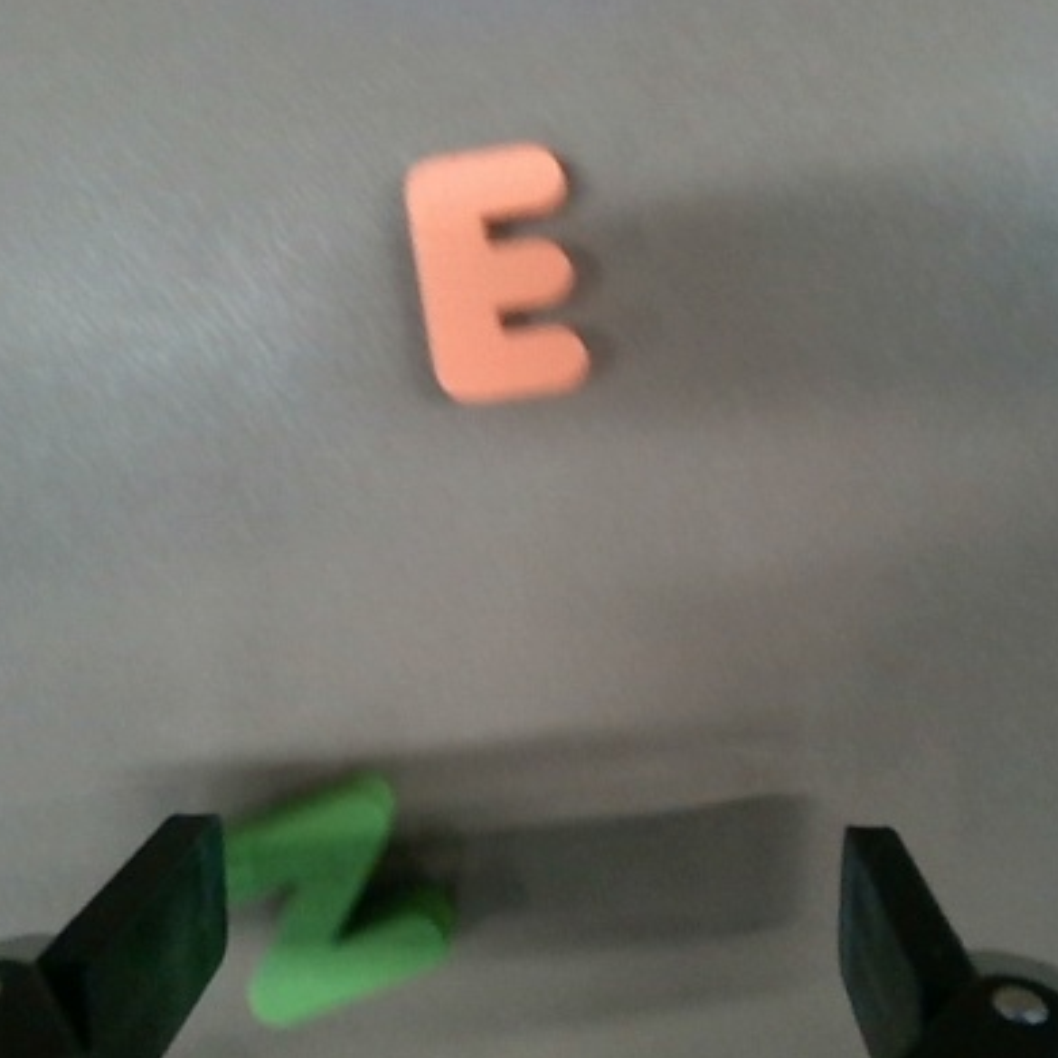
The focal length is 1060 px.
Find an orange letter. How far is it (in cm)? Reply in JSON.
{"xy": [478, 278], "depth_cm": 14.5}
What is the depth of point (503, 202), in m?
0.143
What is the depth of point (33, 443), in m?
0.153
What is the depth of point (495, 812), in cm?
16.2
